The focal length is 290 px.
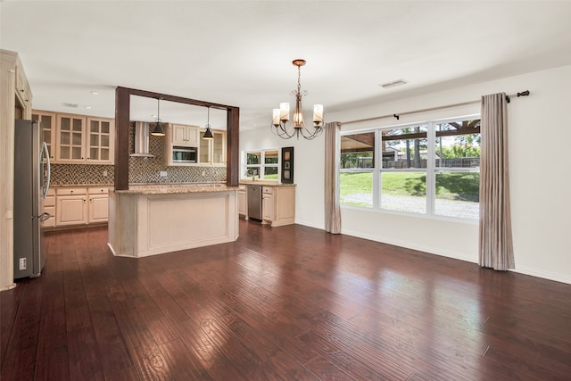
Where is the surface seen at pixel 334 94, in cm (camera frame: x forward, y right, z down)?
(458, 78, -154)

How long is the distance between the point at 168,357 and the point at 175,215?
2.79 m

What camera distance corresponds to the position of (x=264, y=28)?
253 centimetres

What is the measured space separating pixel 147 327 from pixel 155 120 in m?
5.92

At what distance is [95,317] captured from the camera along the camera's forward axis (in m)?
2.38

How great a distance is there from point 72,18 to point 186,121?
478cm

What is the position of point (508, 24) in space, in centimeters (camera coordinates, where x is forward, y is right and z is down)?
(241, 188, -139)

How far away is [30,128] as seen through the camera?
3.18 metres

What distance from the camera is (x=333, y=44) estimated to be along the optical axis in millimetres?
2816

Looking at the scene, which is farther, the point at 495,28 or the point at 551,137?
the point at 551,137

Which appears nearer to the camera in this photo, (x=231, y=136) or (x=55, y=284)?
(x=55, y=284)

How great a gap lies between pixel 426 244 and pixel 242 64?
3.83m

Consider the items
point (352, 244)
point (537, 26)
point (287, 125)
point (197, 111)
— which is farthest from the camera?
point (287, 125)

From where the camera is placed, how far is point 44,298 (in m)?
2.72

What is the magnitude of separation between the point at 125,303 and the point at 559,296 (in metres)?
4.30

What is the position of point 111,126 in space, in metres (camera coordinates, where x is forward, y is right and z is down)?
(6.67, -4.05, -1.49)

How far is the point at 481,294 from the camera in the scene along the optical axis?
296 centimetres

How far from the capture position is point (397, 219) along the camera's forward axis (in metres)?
4.97

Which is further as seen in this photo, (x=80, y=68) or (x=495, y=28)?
(x=80, y=68)

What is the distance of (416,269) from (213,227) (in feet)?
10.3

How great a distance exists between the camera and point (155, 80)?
156 inches

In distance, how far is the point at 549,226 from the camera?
3463mm

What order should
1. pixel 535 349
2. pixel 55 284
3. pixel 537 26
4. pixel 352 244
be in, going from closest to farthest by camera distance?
pixel 535 349
pixel 537 26
pixel 55 284
pixel 352 244
